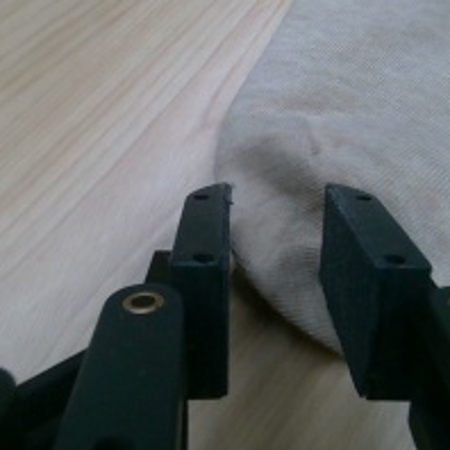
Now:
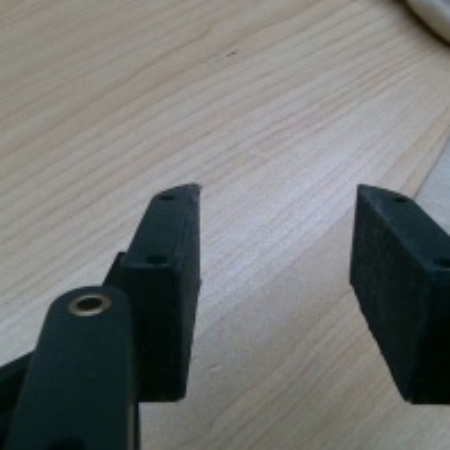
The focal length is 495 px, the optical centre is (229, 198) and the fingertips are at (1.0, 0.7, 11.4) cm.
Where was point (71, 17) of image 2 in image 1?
out of view
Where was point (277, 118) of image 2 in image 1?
[73, 1]
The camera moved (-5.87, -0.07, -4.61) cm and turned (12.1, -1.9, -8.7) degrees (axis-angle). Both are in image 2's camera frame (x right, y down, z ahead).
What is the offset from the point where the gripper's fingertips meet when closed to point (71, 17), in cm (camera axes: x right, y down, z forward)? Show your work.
In image 1: out of view, so can't triangulate
Estimated depth: about 25.1 cm
Right of the camera: about -8.1 cm
Down from the camera: about -9.3 cm
Offset = (right, down, depth) - fingertips = (-8.1, -9.3, 25.1) - (1.0, 0.7, 11.4) = (-9.1, -10.0, 13.7) cm
Would closing now pinch that exact spot? no
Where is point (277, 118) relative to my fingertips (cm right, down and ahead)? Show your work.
In image 1: (73, 1)
Lens distortion: small
Corrected for the turn = (73, 1) rotated by (-12.1, 1.9, 8.7) degrees = (122, 97)
Shift in x = 122 - 277 = -155 px
Pixels from centre = 122 - 229 = -107 px
Depth = (focal length * move right - pixels from centre * move ahead) / shift = (495 * (-5.87) - (-107) * (-4.61)) / (-155) = (-2905.65 - 493.27) / (-155) = -3398.92 / (-155) = 21.9 cm
Right of the camera = (x - centre x) * depth / focal length = (277 - 229) * 21.9 / 495 = 2.1 cm
Down from the camera = (y - centre y) * depth / focal length = (118 - 198) * 21.9 / 495 = -3.5 cm
Offset = (right, down, depth) - fingertips = (2.1, -3.5, 21.9) - (1.0, 0.7, 11.4) = (1.1, -4.2, 10.5) cm
Would closing now pinch that exact spot? no
